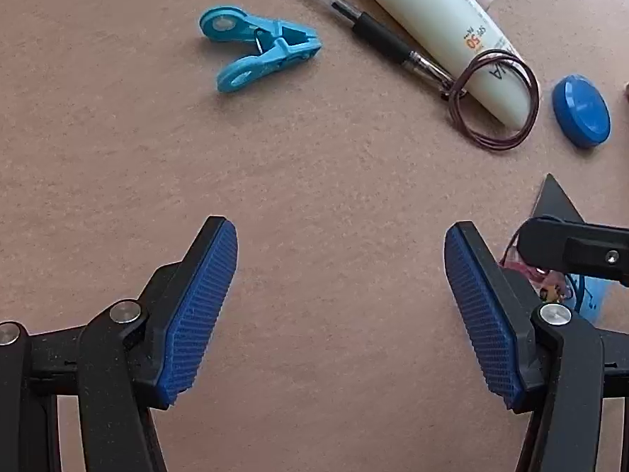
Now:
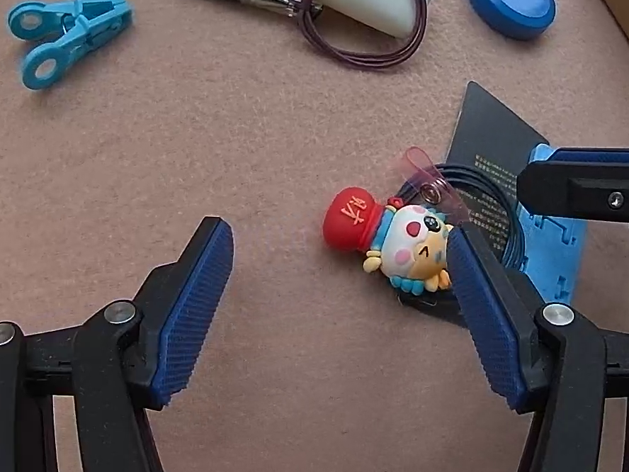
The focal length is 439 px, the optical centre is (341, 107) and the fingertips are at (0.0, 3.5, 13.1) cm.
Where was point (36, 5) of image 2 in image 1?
[238, 12]
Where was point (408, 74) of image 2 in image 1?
[509, 159]
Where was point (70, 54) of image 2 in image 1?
[263, 70]
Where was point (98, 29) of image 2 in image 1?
[293, 56]
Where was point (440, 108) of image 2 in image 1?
[527, 190]
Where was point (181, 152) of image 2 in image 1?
[351, 185]
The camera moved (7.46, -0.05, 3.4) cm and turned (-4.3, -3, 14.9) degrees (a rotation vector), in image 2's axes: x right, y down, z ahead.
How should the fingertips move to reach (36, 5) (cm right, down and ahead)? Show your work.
Match in image 1: (238, 12)
Lens distortion: too large to triangulate
Depth: about 13.5 cm
Right of the camera: about -11.7 cm
Down from the camera: about -3.9 cm
From the fingertips = (right, down, depth) - fingertips = (-11.7, -3.9, 13.5) - (0.0, 3.5, 13.1) = (-11.7, -7.4, 0.4) cm
Between the fingers? no
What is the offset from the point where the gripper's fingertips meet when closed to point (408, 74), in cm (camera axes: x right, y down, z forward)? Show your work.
Match in image 1: (509, 159)
Lens distortion: too large to triangulate
Depth: about 18.0 cm
Right of the camera = (x - centre x) * depth / focal length = (408 - 341) * 18.0 / 439 = 2.7 cm
Down from the camera = (y - centre y) * depth / focal length = (74 - 107) * 18.0 / 439 = -1.4 cm
From the fingertips = (right, down, depth) - fingertips = (2.7, -1.4, 18.0) - (0.0, 3.5, 13.1) = (2.7, -4.9, 4.9) cm
Between the fingers? no
